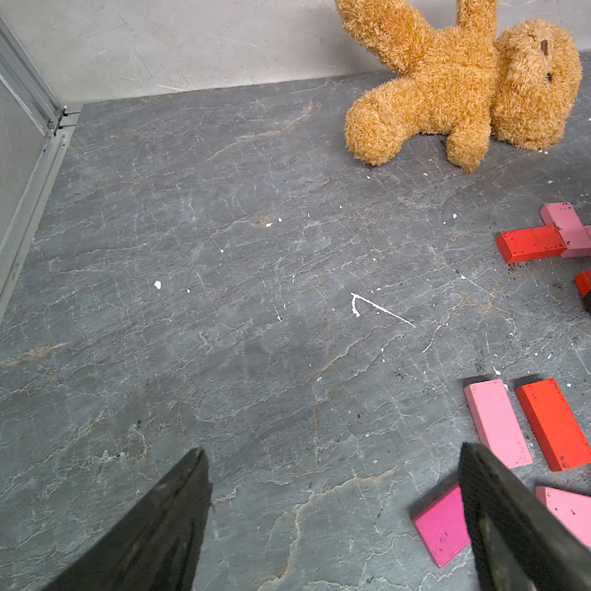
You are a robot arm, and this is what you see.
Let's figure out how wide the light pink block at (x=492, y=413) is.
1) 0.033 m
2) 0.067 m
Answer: 1)
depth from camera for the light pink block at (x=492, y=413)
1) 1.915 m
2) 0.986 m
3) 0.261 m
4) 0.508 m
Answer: 3)
